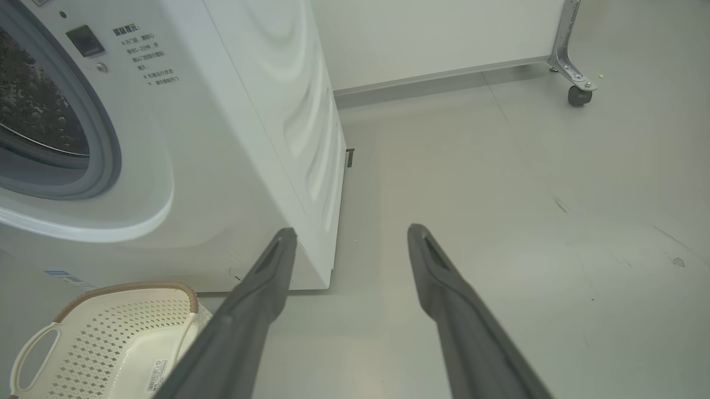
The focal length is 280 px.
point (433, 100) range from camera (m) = 0.890
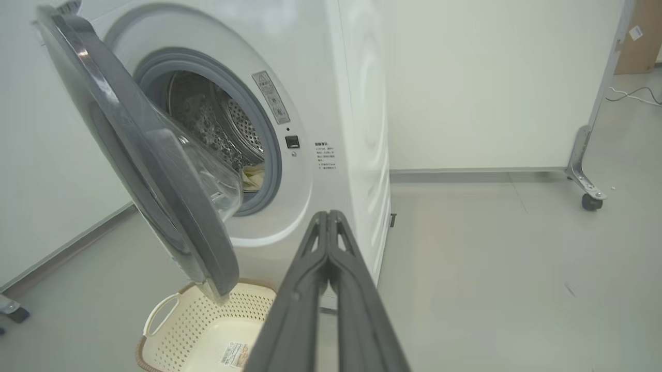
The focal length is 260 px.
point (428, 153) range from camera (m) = 0.969
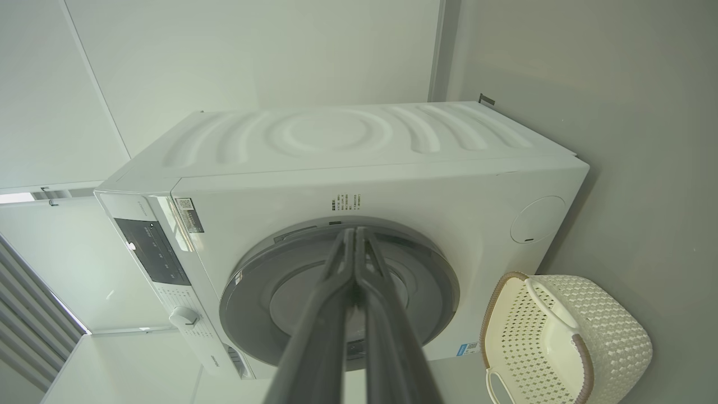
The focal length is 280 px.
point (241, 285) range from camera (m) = 0.447
